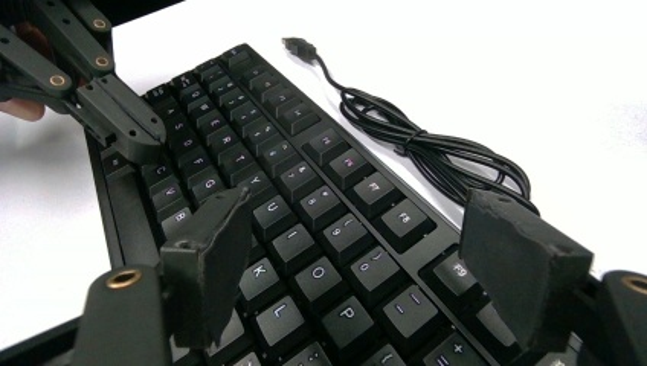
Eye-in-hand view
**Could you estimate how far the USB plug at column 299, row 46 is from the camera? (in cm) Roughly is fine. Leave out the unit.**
25

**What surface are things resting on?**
A plain white surface

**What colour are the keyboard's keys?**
The keys are black.

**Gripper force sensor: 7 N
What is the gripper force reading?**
The gripper force reading is 7 N.

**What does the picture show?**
A computer keyboard and a bundled cable lie on a table, with dark gripper parts around the edges of the view.

